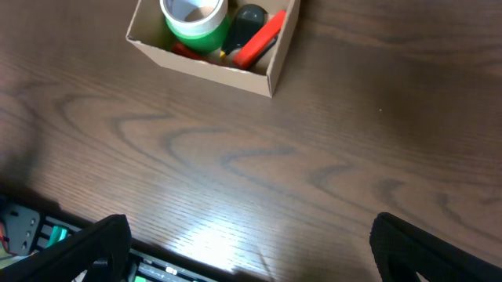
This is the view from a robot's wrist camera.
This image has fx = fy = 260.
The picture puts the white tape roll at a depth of thirty-one centimetres.
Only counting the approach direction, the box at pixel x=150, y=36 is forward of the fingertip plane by thirty-two centimetres.
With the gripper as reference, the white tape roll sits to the left.
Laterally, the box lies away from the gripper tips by fourteen centimetres left.
